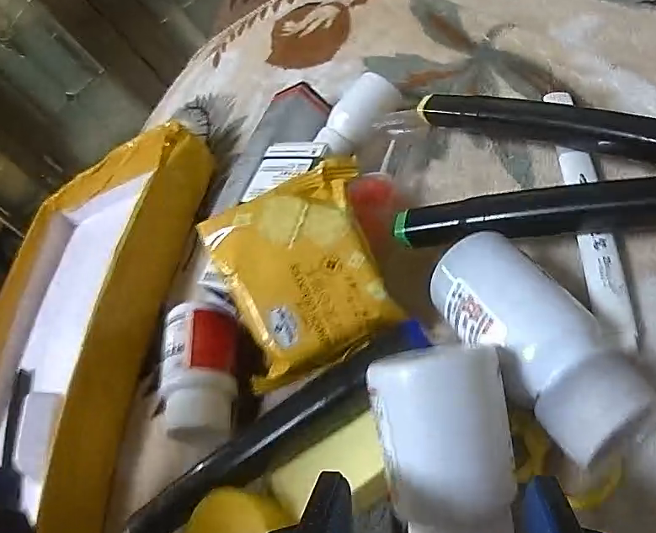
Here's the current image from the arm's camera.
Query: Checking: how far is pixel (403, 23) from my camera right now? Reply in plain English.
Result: Pixel (403, 23) has a depth from the camera of 30.4 centimetres.
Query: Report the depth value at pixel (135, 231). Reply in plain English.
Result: Pixel (135, 231) has a depth from the camera of 28.7 centimetres.
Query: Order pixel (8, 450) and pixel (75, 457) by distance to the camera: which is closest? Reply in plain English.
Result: In this photo, of pixel (8, 450) and pixel (75, 457), the one closer to the camera is pixel (75, 457).
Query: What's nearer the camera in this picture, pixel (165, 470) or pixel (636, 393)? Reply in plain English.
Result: In the depth comparison of pixel (165, 470) and pixel (636, 393), the closer one is pixel (636, 393).
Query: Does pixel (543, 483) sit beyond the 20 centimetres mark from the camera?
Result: No.
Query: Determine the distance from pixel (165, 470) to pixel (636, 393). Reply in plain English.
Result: Pixel (165, 470) and pixel (636, 393) are 20.8 centimetres apart.
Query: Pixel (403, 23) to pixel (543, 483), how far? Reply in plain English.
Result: The segment joining pixel (403, 23) and pixel (543, 483) has a length of 28.9 centimetres.
